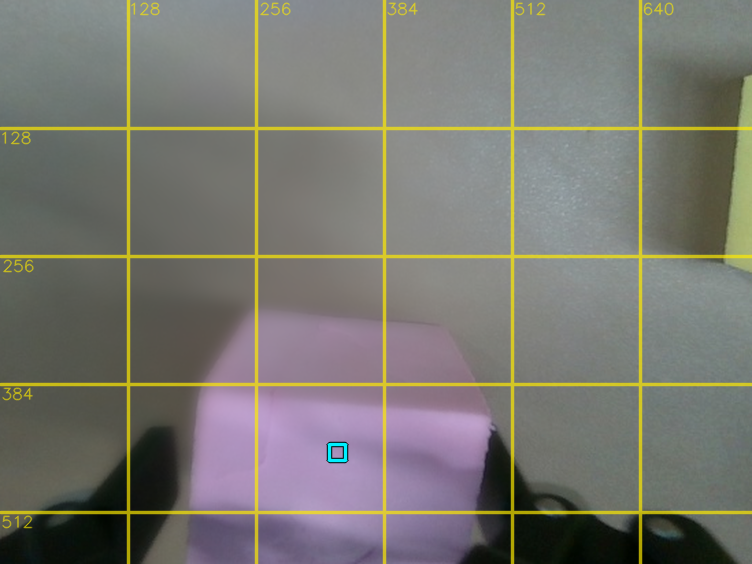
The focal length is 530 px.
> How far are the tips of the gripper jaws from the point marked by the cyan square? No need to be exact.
The fingertips are 2 in from the point marked by the cyan square.
